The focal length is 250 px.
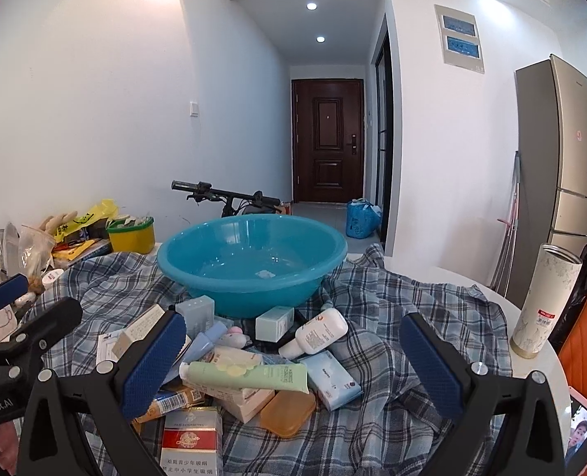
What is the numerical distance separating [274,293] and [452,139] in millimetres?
1603

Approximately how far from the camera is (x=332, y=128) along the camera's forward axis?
12.897 feet

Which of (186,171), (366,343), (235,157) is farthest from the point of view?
(235,157)

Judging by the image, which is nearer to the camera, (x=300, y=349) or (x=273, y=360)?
(x=273, y=360)

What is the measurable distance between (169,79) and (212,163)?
710 millimetres

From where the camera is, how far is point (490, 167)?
1.298 m

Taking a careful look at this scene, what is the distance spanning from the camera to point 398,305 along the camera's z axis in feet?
1.204

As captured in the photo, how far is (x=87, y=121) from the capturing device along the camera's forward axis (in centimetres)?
63.7

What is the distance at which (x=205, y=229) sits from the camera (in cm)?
55.3

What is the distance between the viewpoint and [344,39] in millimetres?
2435

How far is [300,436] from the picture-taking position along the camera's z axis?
7.61 inches

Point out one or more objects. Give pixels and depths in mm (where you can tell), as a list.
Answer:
- red-and-white cigarette pack [190, 442]: 159 mm
- plaid cloth [394, 348]
- amber soap case [287, 413]: 211 mm
- white bottle [318, 333]: 285 mm
- phone [585, 424]
- empty blue basin [252, 259]: 586 mm

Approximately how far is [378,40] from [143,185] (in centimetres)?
257.3

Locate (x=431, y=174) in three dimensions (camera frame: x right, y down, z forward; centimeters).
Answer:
(89.2, -41.3, 143.3)

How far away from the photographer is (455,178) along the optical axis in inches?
54.92

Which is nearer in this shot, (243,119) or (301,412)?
(301,412)

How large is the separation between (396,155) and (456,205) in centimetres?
54.4

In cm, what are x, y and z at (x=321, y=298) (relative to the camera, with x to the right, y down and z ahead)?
(4.8, 10.3, 42.4)
